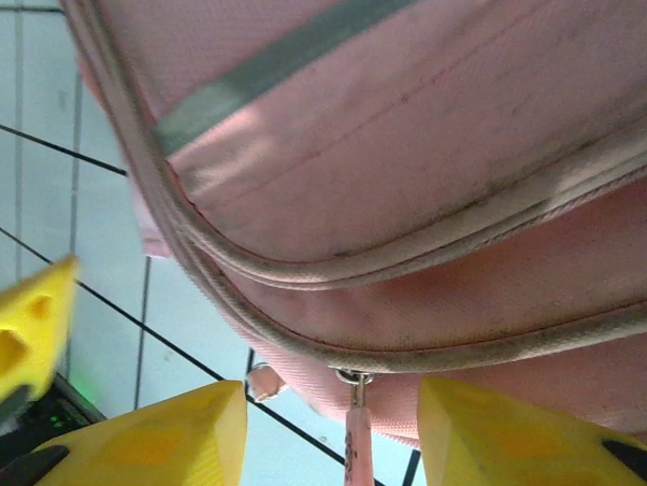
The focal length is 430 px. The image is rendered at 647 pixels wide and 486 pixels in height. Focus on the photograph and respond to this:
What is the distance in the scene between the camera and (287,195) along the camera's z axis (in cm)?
9.8

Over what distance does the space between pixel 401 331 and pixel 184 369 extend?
0.214 meters

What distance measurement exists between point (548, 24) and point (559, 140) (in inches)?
0.76

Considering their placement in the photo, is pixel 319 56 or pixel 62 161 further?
pixel 62 161

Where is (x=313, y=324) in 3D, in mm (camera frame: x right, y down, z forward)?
(-3, 20, 107)

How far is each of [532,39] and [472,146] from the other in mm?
20

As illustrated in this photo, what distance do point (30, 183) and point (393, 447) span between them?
1.208ft

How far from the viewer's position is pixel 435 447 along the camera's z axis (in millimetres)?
79

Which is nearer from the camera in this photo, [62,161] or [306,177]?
[306,177]

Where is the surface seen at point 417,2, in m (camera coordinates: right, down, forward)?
(0.017, -0.043, 0.075)

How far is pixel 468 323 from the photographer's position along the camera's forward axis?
0.291 feet

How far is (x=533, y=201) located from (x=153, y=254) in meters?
0.249

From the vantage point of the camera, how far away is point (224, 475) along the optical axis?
0.077m

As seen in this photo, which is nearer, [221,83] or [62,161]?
[221,83]

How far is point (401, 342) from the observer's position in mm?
97

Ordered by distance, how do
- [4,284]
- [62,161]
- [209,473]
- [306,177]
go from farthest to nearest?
[4,284]
[62,161]
[306,177]
[209,473]

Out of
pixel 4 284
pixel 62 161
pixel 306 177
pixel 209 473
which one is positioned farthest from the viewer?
pixel 4 284

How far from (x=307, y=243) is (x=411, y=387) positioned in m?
0.043

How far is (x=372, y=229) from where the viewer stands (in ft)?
0.295

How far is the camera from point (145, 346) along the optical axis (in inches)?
11.55

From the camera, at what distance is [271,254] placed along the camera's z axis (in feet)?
0.332

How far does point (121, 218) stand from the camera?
292mm

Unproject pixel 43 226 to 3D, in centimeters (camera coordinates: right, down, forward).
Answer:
(-24.2, -1.4, 36.1)
